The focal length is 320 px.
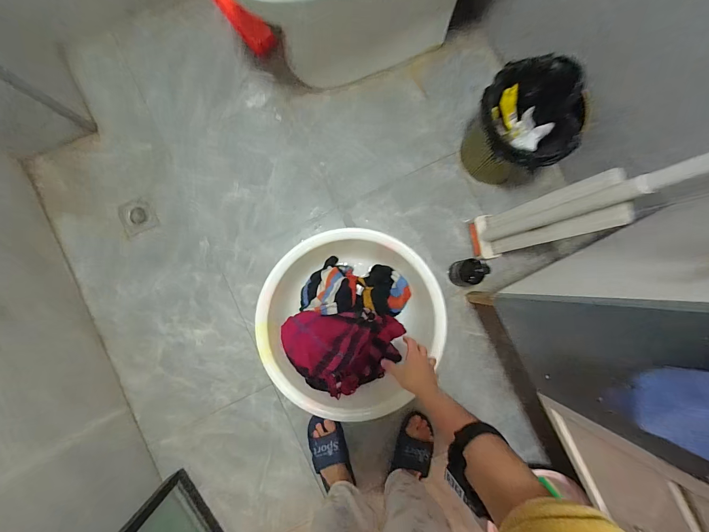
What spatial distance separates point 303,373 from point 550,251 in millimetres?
792

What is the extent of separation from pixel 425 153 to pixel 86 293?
105.0cm

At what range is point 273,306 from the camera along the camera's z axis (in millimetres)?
829

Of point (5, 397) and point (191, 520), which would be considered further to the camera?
point (191, 520)

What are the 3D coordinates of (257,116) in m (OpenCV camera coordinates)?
(-0.293, -0.453, 0.981)

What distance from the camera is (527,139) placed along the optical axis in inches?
34.44

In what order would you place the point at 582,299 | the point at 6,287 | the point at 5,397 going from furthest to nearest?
the point at 6,287
the point at 5,397
the point at 582,299

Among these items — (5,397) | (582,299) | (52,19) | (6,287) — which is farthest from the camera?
(52,19)

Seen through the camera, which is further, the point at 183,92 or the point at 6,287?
the point at 183,92

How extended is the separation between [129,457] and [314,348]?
546mm

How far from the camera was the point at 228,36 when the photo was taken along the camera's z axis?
0.961m

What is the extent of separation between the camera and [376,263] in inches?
37.74

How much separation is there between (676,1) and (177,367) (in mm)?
1376

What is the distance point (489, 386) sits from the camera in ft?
3.058

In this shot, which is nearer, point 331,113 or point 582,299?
point 582,299

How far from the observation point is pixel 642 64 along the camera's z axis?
67.0 cm

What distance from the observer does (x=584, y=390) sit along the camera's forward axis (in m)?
0.506

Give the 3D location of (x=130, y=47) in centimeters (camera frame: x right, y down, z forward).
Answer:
(-65.2, -63.6, 94.5)

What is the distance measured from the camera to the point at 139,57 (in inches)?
37.35

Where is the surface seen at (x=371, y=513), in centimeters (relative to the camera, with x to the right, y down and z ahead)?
(4.0, 58.2, 74.5)

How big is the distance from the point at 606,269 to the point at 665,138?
344 millimetres

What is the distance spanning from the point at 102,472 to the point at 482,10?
154.8 cm

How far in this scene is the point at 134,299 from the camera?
0.906m
